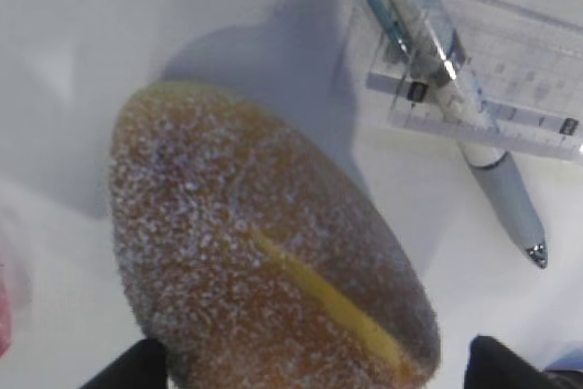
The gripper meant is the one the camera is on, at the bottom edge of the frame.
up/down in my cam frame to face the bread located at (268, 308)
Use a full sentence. For pointing at the bread located at (268, 308), the required shift in the wrist image is up.
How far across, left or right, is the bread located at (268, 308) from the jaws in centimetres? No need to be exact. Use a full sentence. The side offset from the fingertips to the bread located at (268, 308) works out to 1 cm left.
